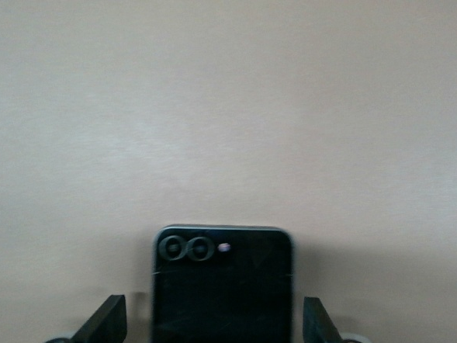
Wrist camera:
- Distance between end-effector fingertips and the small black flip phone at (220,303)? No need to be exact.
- Around 2 cm to the small black flip phone at (220,303).
